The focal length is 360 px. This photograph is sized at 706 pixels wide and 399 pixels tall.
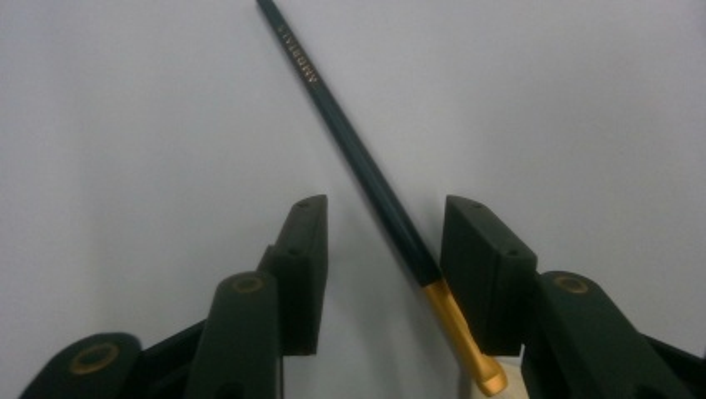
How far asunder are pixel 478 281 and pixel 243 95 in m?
0.093

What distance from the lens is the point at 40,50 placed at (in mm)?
122

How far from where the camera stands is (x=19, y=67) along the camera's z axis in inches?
4.76

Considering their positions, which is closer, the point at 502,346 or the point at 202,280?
the point at 502,346

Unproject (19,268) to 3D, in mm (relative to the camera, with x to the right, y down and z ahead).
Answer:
(-103, 21, 111)

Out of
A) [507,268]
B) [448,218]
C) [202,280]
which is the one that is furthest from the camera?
[202,280]

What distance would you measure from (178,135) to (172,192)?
0.019m

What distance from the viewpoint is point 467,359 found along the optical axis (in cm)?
10.3

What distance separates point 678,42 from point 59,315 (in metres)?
0.222

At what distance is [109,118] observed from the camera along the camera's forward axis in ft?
0.389

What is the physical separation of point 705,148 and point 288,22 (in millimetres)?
146

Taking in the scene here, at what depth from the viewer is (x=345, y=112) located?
12.0 centimetres

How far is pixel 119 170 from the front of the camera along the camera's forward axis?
0.116m

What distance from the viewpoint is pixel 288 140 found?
11.8 cm

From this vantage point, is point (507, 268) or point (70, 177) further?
point (70, 177)

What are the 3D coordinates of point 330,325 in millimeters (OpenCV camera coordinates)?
(-6, 38, 109)

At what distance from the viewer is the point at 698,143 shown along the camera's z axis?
119 mm
